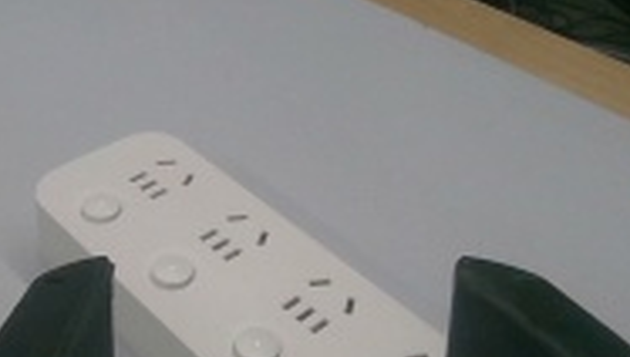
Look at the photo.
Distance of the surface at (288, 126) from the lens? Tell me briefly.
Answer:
I'd say 36.9 cm.
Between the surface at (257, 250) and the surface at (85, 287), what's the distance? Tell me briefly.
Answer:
Roughly 16.4 cm in a straight line.
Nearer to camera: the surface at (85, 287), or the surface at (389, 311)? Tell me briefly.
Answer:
That would be the surface at (85, 287).
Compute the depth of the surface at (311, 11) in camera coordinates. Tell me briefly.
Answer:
Maybe 46.0 cm.
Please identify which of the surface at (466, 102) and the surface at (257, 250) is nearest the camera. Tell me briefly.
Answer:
That would be the surface at (257, 250).
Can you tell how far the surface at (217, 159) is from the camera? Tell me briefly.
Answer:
Somewhere near 34.1 cm.
